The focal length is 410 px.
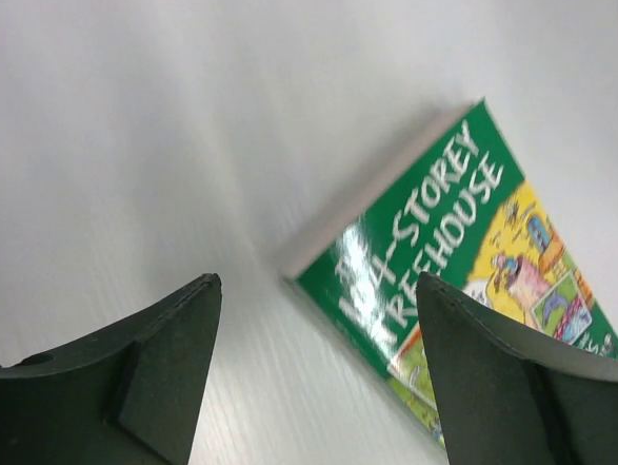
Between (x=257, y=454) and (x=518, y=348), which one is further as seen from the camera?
(x=257, y=454)

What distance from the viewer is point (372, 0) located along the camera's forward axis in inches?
8.14

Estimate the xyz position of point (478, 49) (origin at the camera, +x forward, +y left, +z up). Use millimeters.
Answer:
(232, -97, 105)

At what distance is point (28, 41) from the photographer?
0.155 m

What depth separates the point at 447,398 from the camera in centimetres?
11.1

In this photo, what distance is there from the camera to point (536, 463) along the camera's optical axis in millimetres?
69

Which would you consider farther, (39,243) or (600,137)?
(600,137)

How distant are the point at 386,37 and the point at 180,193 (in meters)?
0.131

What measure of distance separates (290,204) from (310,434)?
4.42 inches

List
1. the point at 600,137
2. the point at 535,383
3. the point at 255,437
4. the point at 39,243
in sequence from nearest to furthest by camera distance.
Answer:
the point at 535,383, the point at 39,243, the point at 255,437, the point at 600,137

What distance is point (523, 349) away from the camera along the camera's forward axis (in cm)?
7.8

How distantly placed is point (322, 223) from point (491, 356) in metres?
0.125

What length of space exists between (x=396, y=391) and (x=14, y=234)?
0.173 m

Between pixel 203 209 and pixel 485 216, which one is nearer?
pixel 203 209

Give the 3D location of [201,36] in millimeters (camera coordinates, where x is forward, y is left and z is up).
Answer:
(177, 46, 85)

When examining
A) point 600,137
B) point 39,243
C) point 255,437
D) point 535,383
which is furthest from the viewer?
point 600,137

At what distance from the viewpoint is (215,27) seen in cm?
17.9

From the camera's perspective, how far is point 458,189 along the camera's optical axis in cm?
20.1

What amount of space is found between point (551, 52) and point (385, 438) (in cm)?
25.1

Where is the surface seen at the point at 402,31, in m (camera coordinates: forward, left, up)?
(0.214, -0.049, 0.106)

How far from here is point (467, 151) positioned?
203 millimetres

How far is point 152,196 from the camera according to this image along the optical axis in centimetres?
17.1

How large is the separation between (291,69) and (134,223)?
99 millimetres
